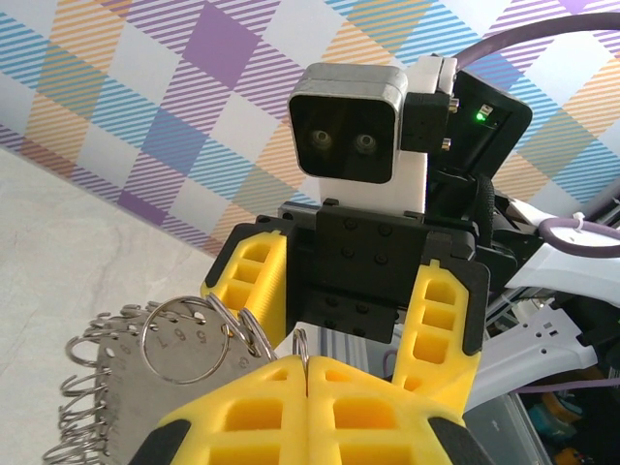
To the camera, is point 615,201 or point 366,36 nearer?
point 366,36

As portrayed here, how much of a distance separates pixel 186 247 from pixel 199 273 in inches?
2.31

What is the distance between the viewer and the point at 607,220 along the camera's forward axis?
2.151 feet

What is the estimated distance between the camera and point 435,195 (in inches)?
10.18

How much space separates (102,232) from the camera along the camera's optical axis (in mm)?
570

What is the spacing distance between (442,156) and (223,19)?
17.90 inches

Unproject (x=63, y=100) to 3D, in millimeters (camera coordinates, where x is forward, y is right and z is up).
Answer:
(608, -389, 216)

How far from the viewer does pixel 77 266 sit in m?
0.50

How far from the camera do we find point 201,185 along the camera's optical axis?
681mm

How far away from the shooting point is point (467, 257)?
0.487ft

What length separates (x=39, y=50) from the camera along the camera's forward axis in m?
0.57

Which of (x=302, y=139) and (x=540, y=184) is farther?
(x=540, y=184)

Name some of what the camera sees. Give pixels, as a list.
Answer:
- split rings (302, 352)

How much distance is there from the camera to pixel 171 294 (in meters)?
0.56

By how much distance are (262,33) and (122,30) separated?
0.20 metres

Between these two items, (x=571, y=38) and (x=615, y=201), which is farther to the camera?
(x=615, y=201)

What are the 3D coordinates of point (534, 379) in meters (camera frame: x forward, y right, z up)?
(0.402, 0.245, -0.155)

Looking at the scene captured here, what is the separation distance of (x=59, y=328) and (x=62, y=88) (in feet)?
1.29
